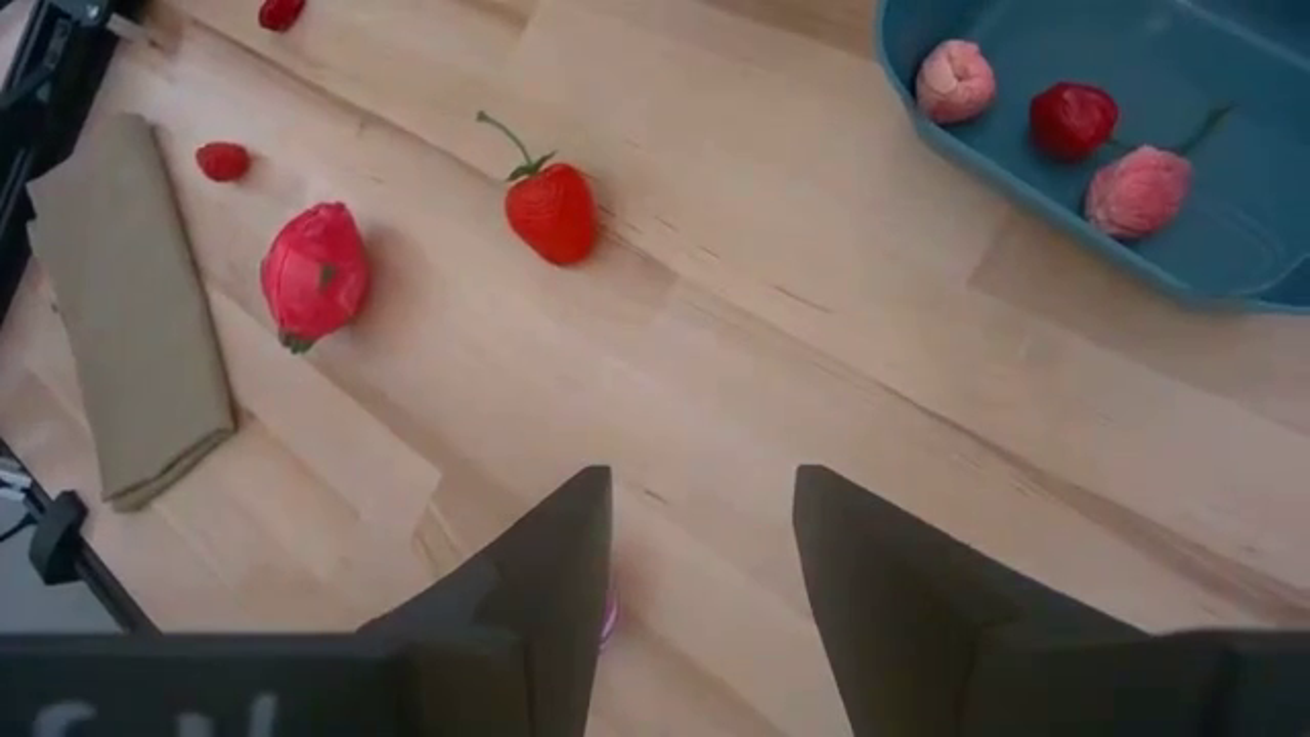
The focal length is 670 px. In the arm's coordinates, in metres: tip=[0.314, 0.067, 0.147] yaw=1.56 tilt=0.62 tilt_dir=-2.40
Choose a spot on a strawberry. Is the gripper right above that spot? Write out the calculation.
Strawberry: at (547, 197)
Where the gripper would land: (860, 451)
Gap right in the picture: about -0.119 m
Gap up in the picture: about 0.104 m
Picture right, in the arm's axes = (cos(yaw), sin(yaw)) = (cos(1.56), sin(1.56)) = (0.011, 1.000)
Picture up, in the arm's axes = (-sin(yaw), cos(yaw)) = (-1.000, 0.011)
Move = gap right * picture right + gap up * picture up = -0.119 * (0.011, 1.000) + 0.104 * (-1.000, 0.011) = (-0.105, -0.118) m
Target = tip + move = (0.314, 0.067) + (-0.105, -0.118) = (0.209, -0.051) m
Length of the move = sqrt((-0.105)^2 + (-0.118)^2) = 0.158 m
Lined up (within 0.02 m)? 0.158 >= 0.02, so no
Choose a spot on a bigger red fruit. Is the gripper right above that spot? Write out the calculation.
Bigger red fruit: at (316, 263)
Where the gripper would land: (860, 451)
Gap right in the picture: about -0.244 m
Gap up in the picture: about 0.086 m
Picture right, in the arm's axes = (cos(yaw), sin(yaw)) = (cos(1.56), sin(1.56)) = (0.011, 1.000)
Picture up, in the arm's axes = (-sin(yaw), cos(yaw)) = (-1.000, 0.011)
Move = gap right * picture right + gap up * picture up = -0.244 * (0.011, 1.000) + 0.086 * (-1.000, 0.011) = (-0.089, -0.243) m
Target = tip + move = (0.314, 0.067) + (-0.089, -0.243) = (0.225, -0.176) m
Length of the move = sqrt((-0.089)^2 + (-0.243)^2) = 0.259 m
Lined up (within 0.02 m)? 0.259 >= 0.02, so no
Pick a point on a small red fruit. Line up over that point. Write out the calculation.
Small red fruit: at (1071, 111)
Where the gripper would land: (860, 451)
Gap right in the picture: about 0.071 m
Gap up in the picture: about 0.110 m
Picture right, in the arm's axes = (cos(yaw), sin(yaw)) = (cos(1.56), sin(1.56)) = (0.011, 1.000)
Picture up, in the arm's axes = (-sin(yaw), cos(yaw)) = (-1.000, 0.011)
Move = gap right * picture right + gap up * picture up = 0.071 * (0.011, 1.000) + 0.110 * (-1.000, 0.011) = (-0.109, 0.072) m
Target = tip + move = (0.314, 0.067) + (-0.109, 0.072) = (0.205, 0.139) m
Length of the move = sqrt((-0.109)^2 + 0.072^2) = 0.131 m
Lined up before the move (within 0.02 m)? 0.131 >= 0.02, so no
